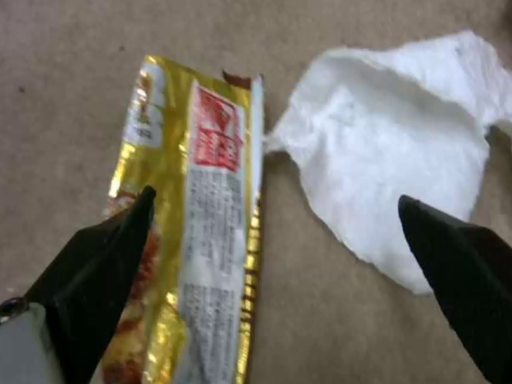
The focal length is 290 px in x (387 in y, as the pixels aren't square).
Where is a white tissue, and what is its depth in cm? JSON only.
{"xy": [396, 151], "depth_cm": 16.2}
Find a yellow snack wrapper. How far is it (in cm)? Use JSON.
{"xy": [209, 232], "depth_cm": 14.5}
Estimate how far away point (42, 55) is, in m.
0.192
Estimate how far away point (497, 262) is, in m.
0.078
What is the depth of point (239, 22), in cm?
20.1
